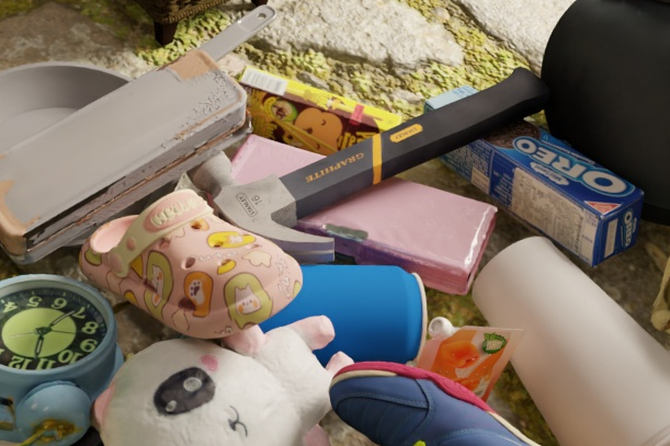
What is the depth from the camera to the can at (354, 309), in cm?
76.2
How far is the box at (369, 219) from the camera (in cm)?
84.6
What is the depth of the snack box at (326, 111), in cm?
91.1
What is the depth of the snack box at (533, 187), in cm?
88.7
